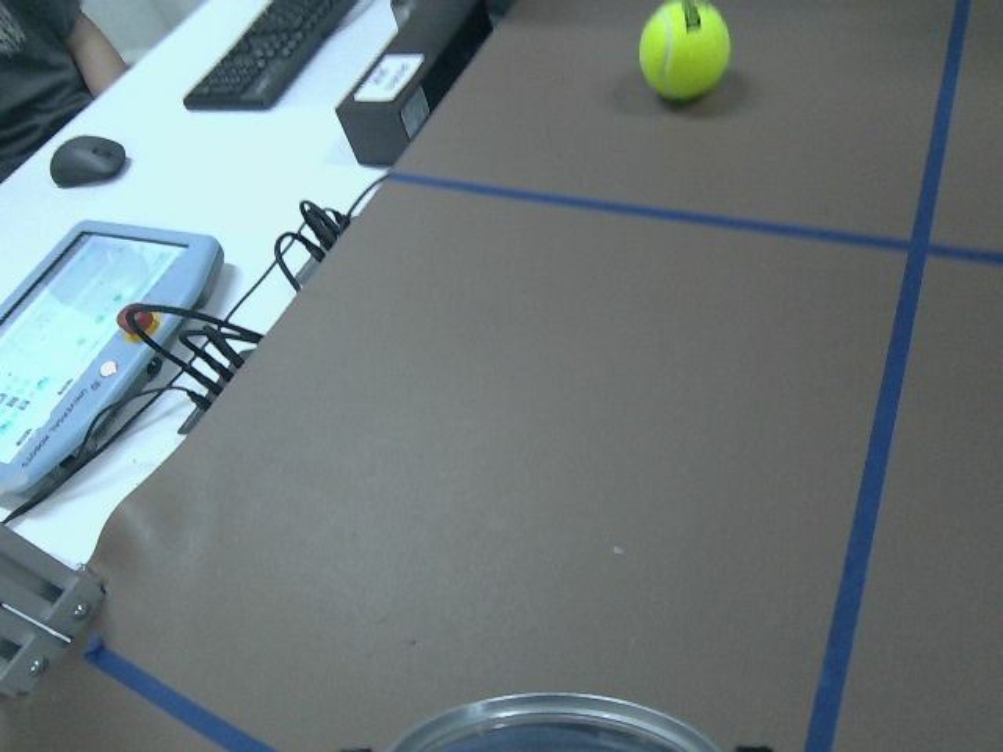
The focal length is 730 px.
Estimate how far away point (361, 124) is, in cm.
76.4
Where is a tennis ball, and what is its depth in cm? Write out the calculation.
Position in the image: (684, 39)
Opposite edges: (640, 50), (729, 50)
Size in the image = 729 − 640 = 89 px
Physical size ≈ 6.7 cm
Depth = focal length × physical size / size in the image = 730 × 6.7 / 89 = 55.0 cm
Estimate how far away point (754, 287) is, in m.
0.454
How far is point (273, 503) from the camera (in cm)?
43.2
